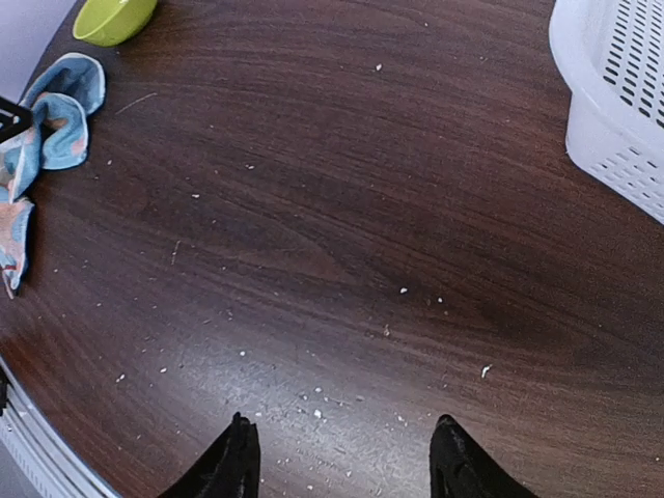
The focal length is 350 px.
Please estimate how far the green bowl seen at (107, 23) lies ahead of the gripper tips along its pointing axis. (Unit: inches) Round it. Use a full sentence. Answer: The forward offset of the green bowl seen at (107, 23) from the gripper's fingertips along the gripper's pointing direction is 10 inches.
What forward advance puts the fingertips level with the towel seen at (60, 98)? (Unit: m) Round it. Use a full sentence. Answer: In the pointing direction, the distance still to close between the jaws and the towel seen at (60, 98) is 0.24 metres.
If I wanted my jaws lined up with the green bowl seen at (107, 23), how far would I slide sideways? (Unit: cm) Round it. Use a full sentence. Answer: Taken left-right from the claw, the green bowl seen at (107, 23) is located 23 centimetres left.
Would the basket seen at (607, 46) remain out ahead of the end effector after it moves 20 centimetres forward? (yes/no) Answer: No.
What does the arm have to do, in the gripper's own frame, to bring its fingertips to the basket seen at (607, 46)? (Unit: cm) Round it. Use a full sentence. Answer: The TCP reaches the basket seen at (607, 46) after a tool-frame translation of 19 centimetres right, 15 centimetres up and 15 centimetres forward.
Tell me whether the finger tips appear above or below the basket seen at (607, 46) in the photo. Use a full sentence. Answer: In the photo, the finger tips are below the basket seen at (607, 46).
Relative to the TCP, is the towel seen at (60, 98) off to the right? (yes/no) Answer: No.
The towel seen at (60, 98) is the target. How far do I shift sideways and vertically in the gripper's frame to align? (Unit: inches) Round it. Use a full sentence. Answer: The in-plane displacement from the gripper axis to the towel seen at (60, 98) amounts to 11 inches left and 5 inches up.
